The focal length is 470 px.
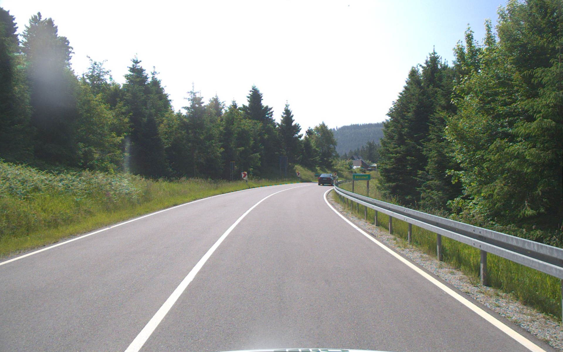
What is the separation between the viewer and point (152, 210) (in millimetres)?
19284

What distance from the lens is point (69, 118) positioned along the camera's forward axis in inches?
941

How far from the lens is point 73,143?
2426cm

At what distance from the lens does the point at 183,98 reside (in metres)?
46.3

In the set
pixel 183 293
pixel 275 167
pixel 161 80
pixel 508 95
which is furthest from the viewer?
pixel 275 167

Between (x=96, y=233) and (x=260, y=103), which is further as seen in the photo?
(x=260, y=103)

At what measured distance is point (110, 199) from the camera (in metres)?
20.2

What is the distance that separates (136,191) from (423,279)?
19.7 meters

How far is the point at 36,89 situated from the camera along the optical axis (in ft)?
78.5

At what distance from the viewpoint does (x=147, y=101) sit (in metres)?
46.7

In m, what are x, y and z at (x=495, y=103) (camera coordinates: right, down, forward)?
(7.81, -2.45, 17.64)

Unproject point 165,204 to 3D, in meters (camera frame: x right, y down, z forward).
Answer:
(-5.46, 1.33, 21.51)

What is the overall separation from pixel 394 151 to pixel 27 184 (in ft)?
92.8

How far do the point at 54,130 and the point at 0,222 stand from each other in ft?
40.4

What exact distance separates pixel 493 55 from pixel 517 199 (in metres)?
5.97

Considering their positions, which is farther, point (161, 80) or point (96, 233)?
point (161, 80)

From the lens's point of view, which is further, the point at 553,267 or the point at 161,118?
the point at 161,118

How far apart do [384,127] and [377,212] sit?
118ft

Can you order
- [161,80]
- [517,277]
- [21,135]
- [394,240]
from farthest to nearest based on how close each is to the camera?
[161,80], [21,135], [394,240], [517,277]

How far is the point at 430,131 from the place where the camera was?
119ft

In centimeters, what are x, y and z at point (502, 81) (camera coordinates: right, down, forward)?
(746, -302, 1635)

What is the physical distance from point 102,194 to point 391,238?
13.3m

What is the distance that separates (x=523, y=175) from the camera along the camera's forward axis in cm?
1391
